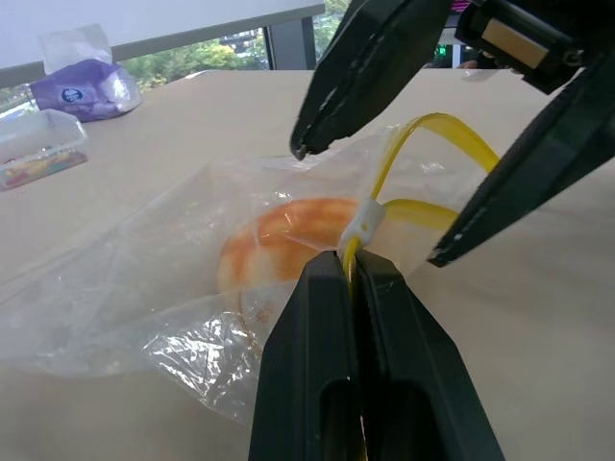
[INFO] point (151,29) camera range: 75.5 cm
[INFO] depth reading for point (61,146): 37.5 cm
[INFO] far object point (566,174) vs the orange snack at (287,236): the orange snack at (287,236)
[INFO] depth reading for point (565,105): 8.0 cm
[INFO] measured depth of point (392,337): 6.4 cm
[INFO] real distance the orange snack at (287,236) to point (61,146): 33.3 cm
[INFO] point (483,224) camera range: 8.4 cm
